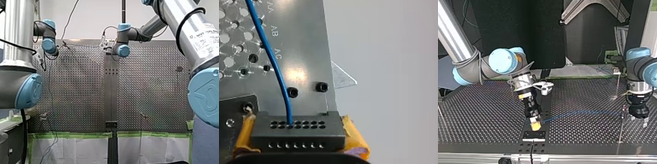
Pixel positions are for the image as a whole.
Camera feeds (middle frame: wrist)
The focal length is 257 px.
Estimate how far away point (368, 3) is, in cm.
28.9
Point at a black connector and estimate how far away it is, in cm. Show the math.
Position in the image: (298, 129)
Opposite edges: (252, 131), (343, 131)
Apparent size = 343 − 252 = 91 px
Physical size ≈ 3.9 cm
Distance from the camera = focal length × physical size / apparent size = 257 × 3.9 / 91 = 11.0 cm
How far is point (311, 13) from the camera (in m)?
0.234
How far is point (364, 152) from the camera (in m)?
0.110
